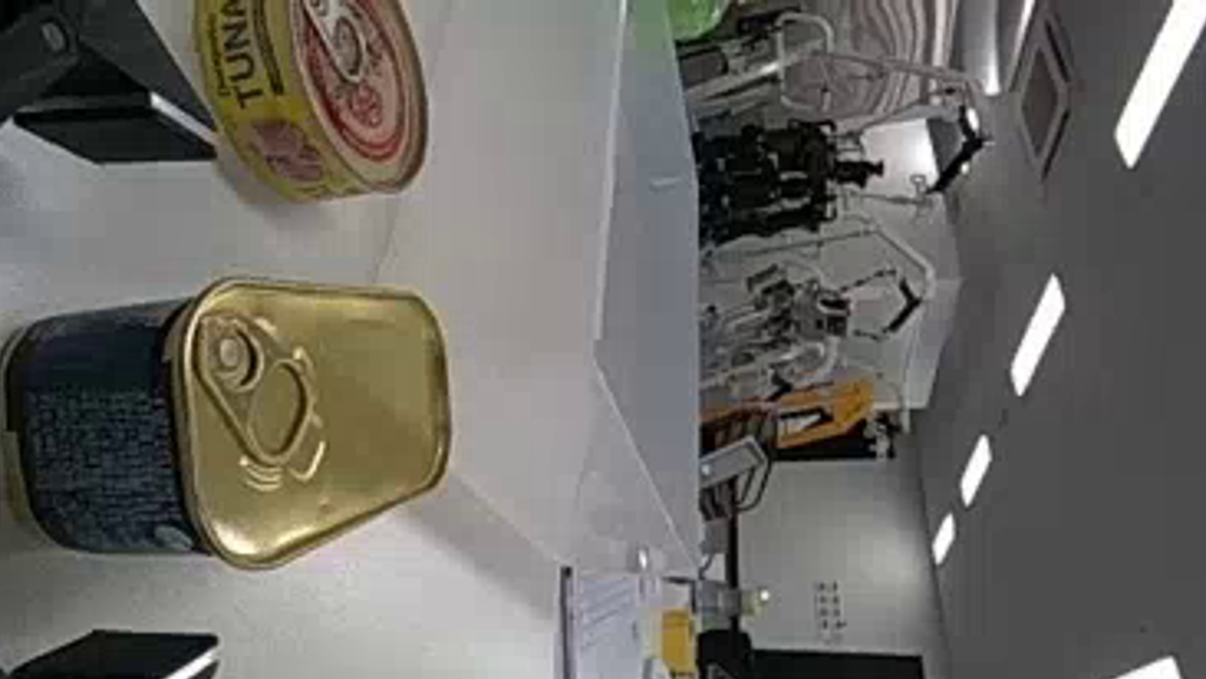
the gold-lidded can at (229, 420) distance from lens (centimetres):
13.3
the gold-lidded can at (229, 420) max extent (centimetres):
10.5
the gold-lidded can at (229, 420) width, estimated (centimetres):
5.2
